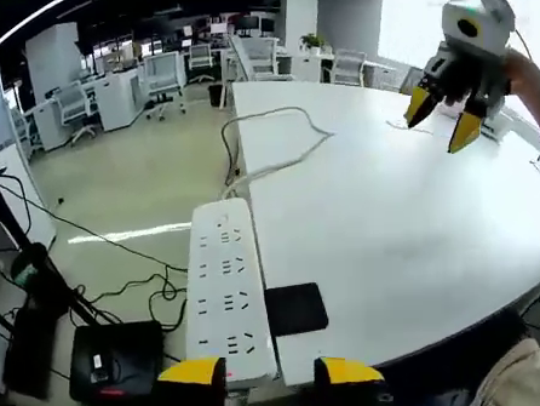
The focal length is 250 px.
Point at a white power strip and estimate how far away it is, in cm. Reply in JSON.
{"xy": [228, 325], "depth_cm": 21.0}
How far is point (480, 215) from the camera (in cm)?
34.5
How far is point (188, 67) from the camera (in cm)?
433.1
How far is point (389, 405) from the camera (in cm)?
6.1
